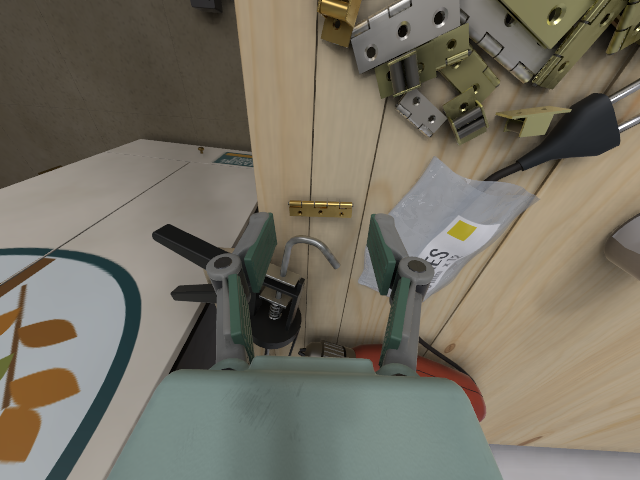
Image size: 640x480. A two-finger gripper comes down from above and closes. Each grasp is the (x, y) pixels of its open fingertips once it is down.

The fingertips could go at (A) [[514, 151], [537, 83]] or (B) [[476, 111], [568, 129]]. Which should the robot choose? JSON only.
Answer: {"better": "A", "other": "blocked"}

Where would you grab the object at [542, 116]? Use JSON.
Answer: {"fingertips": [[511, 150], [535, 86]]}

